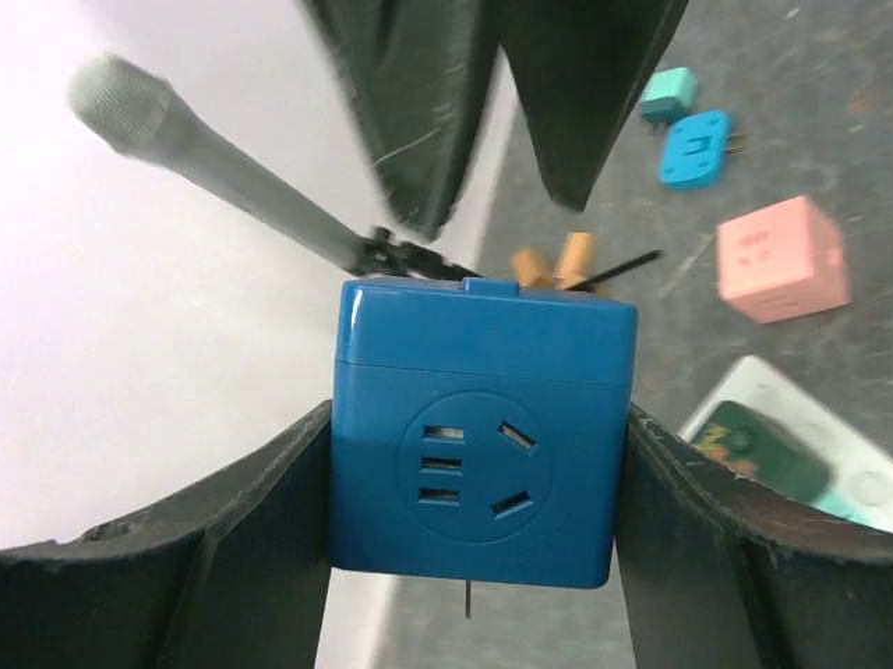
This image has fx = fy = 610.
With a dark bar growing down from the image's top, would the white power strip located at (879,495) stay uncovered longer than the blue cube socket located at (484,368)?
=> yes
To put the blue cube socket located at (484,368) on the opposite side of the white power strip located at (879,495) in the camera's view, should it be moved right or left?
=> right
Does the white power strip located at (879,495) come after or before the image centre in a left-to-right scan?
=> after
